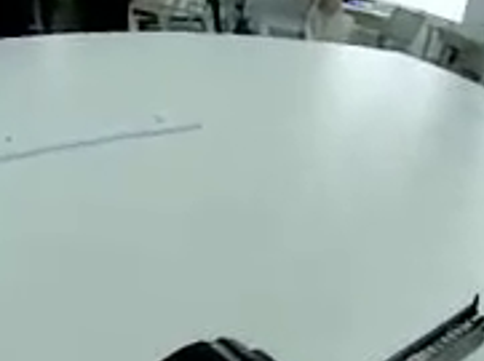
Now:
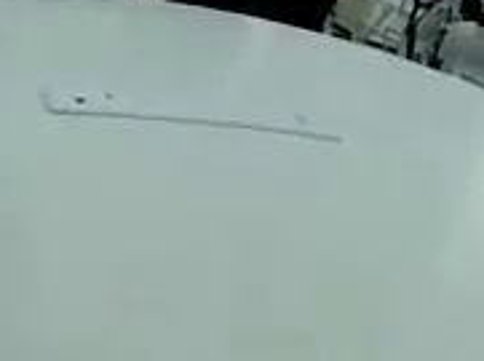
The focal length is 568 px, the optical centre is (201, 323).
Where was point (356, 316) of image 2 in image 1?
[261, 255]
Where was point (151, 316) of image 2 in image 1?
[123, 293]
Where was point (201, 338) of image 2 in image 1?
[164, 297]
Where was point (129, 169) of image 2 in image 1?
[51, 195]
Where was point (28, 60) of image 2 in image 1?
out of view
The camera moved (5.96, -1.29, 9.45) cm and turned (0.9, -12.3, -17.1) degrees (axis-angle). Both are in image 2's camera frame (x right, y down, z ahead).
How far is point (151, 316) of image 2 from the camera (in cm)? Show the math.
Same point in image 1: (123, 293)
Lens distortion: small
With the camera's turn undone = (123, 293) rotated by (-0.9, 12.3, 17.1) degrees = (255, 299)
Disparity in x = 255 - 151 = 104 px
Pixels from centre = 255 - 201 = 54 px
Depth = (focal length · move right - pixels from centre · move ahead) / disparity = (568 · 5.96 - 54 · 9.45) / 104 = (3385.28 - 510.3) / 104 = 2874.98 / 104 = 27.6 cm
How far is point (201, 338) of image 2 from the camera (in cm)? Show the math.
Same point in image 1: (164, 297)
Lens distortion: small
With the camera's turn undone = (164, 297) rotated by (-0.9, 12.3, 17.1) degrees = (293, 314)
Disparity in x = 293 - 201 = 92 px
Pixels from centre = 293 - 201 = 92 px
Depth = (focal length · move right - pixels from centre · move ahead) / disparity = (568 · 5.96 - 92 · 9.45) / 92 = (3385.28 - 869.4) / 92 = 2515.88 / 92 = 27.3 cm
